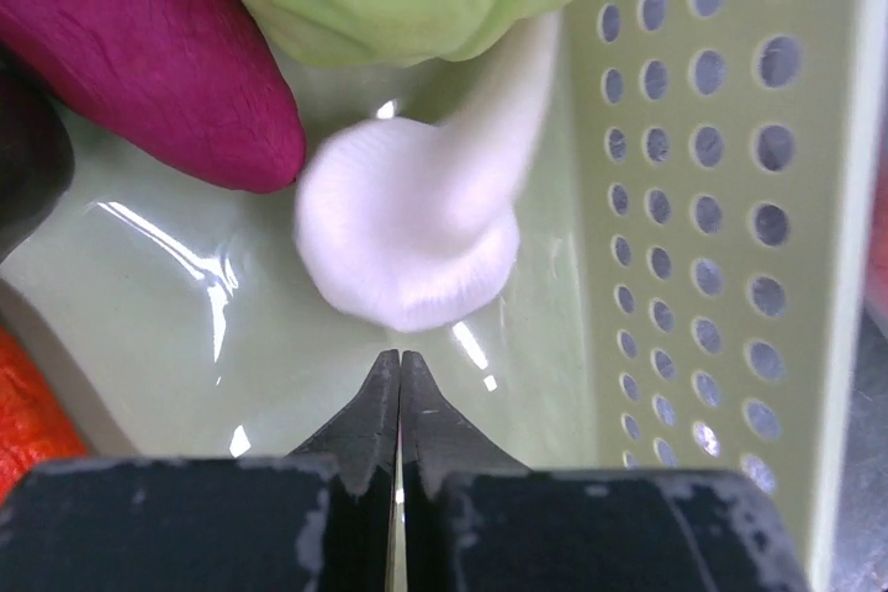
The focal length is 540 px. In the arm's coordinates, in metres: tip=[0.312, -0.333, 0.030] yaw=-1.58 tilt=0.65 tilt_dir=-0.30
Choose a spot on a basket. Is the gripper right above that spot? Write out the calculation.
Basket: pixel (851, 310)
Where the gripper would land: (390, 344)
Error right in the picture ≈ 0.070 m
Error up in the picture ≈ 0.030 m
Picture right, in the arm's axes = (cos(yaw), sin(yaw)) = (cos(-1.58), sin(-1.58)) = (-0.009, -1.000)
Picture up, in the arm's axes = (-sin(yaw), cos(yaw)) = (1.000, -0.009)
Move = error right × picture right + error up × picture up = 0.070 × (-0.009, -1.000) + 0.030 × (1.000, -0.009) = (0.029, -0.070) m
Target = tip + move = (0.312, -0.333) + (0.029, -0.070) = (0.341, -0.403) m
Distance to move = √(0.029² + (-0.070)²) = 0.076 m
Lined up (within 0.02 m)? 0.076 ≥ 0.02, so no
